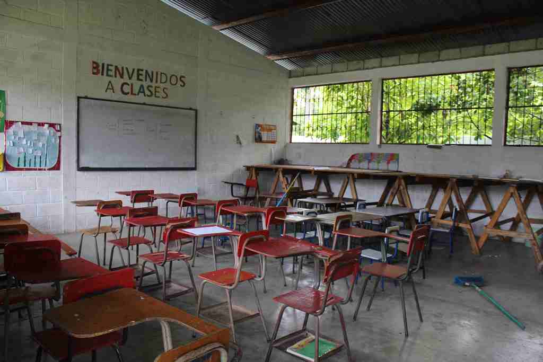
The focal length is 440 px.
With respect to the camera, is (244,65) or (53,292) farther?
(244,65)

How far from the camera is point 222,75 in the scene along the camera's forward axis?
29.8 feet

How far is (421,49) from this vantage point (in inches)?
324

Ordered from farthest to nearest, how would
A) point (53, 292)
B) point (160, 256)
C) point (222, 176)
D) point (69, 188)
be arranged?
point (222, 176), point (69, 188), point (160, 256), point (53, 292)

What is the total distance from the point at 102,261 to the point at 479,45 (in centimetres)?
706

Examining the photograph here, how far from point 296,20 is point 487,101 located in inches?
145

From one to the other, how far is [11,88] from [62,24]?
128cm

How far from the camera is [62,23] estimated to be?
671 cm

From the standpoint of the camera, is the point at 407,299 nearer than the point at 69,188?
Yes

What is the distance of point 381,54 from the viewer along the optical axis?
878 cm

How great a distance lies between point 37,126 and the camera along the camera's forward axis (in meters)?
6.54

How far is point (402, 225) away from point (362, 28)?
11.6 ft

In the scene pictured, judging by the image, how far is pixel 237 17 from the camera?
821cm

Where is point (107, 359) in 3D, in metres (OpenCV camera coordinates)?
(-1.04, 1.13, 2.79)

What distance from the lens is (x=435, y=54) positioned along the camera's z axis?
8.23 metres

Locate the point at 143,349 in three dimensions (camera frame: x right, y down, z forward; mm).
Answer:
(-859, 1133, 2949)

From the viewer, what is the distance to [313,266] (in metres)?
5.32

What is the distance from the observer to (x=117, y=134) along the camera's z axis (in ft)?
24.5

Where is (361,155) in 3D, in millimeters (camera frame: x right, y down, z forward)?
(1874, -531, 9125)

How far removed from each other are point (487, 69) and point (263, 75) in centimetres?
459

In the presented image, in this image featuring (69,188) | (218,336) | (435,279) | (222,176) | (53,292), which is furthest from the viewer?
(222,176)

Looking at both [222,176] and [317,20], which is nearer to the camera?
[317,20]

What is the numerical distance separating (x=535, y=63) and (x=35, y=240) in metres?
7.67
